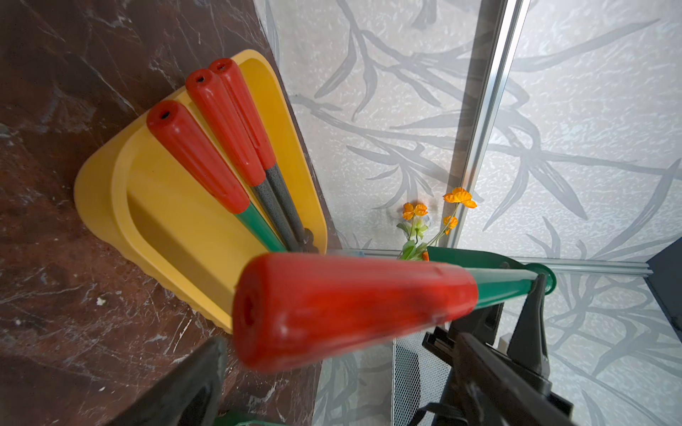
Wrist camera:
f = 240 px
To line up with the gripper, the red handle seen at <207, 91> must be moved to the right in this image.
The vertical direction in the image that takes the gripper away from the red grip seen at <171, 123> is down.
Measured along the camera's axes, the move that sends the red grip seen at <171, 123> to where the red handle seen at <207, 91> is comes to 0.6 centimetres right, 3.1 centimetres up and 2.7 centimetres forward.
